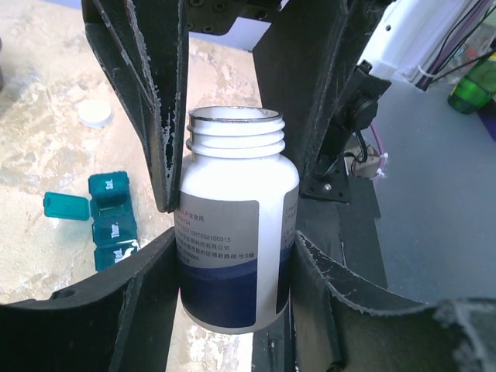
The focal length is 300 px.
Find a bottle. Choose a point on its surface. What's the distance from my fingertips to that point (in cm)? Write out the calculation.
Where the fingertips would meet: pixel (236, 238), depth: about 14.8 cm
Bottle: pixel (235, 216), depth: about 9.8 cm
Forward = object depth - fingertip depth = 9.8 - 14.8 = -5.0 cm
Right of the fingertips: about 0.2 cm
Down from the fingertips: about -1.5 cm
Distance = sqrt(forward^2 + right^2 + down^2) = sqrt((-5.0)^2 + 0.2^2 + (-1.5)^2) = 5.2 cm
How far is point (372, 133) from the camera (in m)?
0.511
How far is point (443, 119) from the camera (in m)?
0.585
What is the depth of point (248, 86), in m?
0.522
